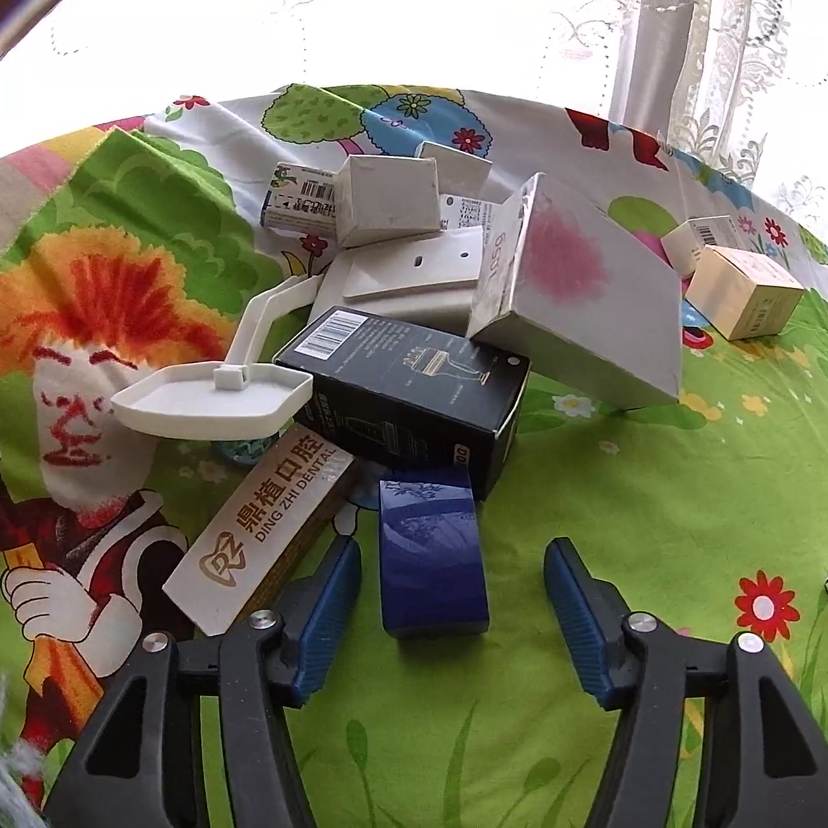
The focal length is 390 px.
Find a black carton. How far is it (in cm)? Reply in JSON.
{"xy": [406, 395], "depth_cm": 11.7}
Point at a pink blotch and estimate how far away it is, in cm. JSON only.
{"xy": [561, 263], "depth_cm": 12.0}
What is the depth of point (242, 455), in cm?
14.4
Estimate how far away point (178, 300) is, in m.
0.131
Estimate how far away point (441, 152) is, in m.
0.182
